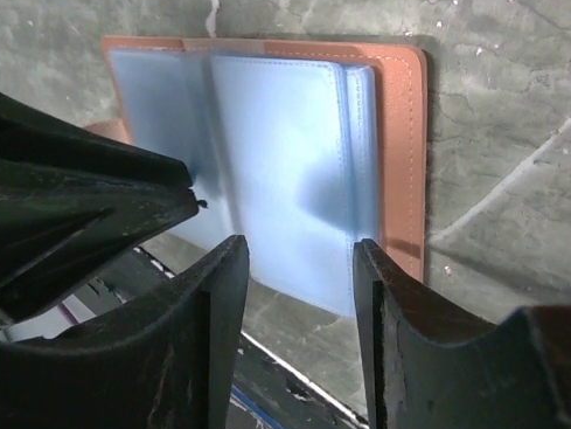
The depth of the spot at (264, 250) is twenty centimetres.
The nearer to the camera, of the spot at (259, 366) and the spot at (319, 157), is the spot at (319, 157).
Measured from the camera, the spot at (292, 413) is twenty-six centimetres away.
Between the spot at (298, 297) and the spot at (130, 276), the one that comes first in depth is the spot at (298, 297).
